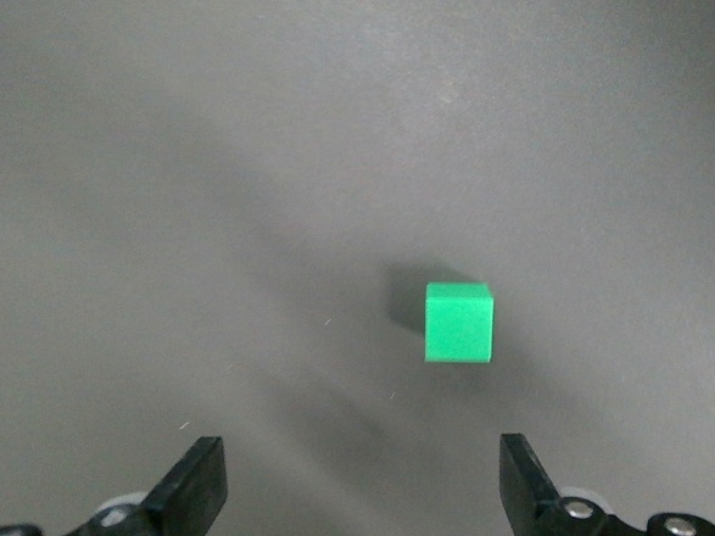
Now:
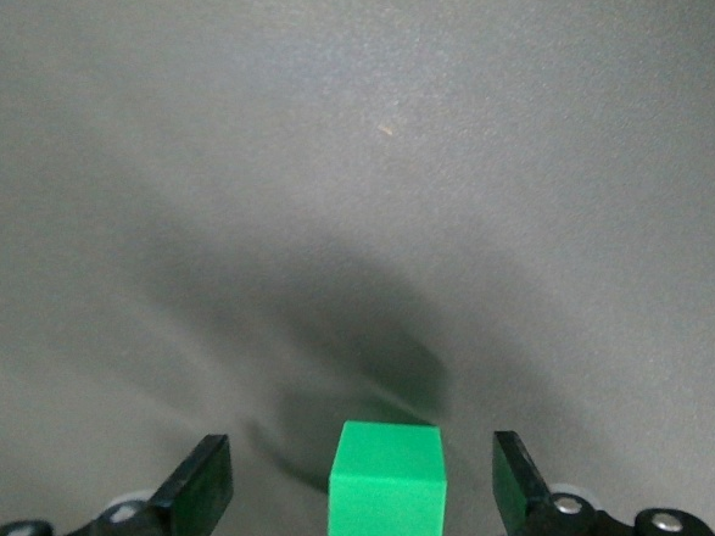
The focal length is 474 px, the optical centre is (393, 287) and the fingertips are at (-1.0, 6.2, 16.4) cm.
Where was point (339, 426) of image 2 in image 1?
[423, 288]
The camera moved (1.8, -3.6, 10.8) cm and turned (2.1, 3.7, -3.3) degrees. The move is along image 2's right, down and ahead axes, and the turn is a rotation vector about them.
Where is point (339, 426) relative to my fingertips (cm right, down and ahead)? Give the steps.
In image 1: (423, 288)
Lens distortion: small
Without the rotation = (423, 288) rotated by (-2.1, -3.7, 3.3) degrees = (392, 306)
Parallax in y = 306 - 426 = -120 px
Pixels from centre = 306 - 287 = 19 px
Depth = (focal length * move down - pixels from centre * move ahead) / parallax = (474 * (-3.6) - 19 * 10.8) / (-120) = (-1706.4 - 205.2) / (-120) = -1911.6 / (-120) = 15.9 cm
Right of the camera = (x - centre x) * depth / focal length = (339 - 393) * 15.9 / 474 = -1.8 cm
Down from the camera = (y - centre y) * depth / focal length = (426 - 287) * 15.9 / 474 = 4.7 cm
From the fingertips = (right, down, depth) - fingertips = (-1.8, 4.7, 15.9) - (-1.0, 6.2, 16.4) = (-0.8, -1.5, -0.5) cm
Between the fingers? maybe
